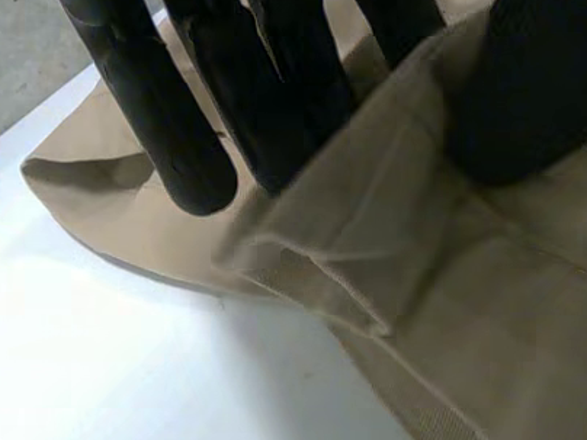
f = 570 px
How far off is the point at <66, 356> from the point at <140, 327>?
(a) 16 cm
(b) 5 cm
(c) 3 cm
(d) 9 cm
c

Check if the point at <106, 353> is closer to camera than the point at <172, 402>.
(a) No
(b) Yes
a

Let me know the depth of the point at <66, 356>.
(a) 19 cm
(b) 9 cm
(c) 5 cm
a

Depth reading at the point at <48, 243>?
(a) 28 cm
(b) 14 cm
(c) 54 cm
a

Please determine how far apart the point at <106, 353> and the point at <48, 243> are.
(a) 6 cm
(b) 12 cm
b

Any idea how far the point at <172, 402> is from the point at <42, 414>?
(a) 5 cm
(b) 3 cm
a

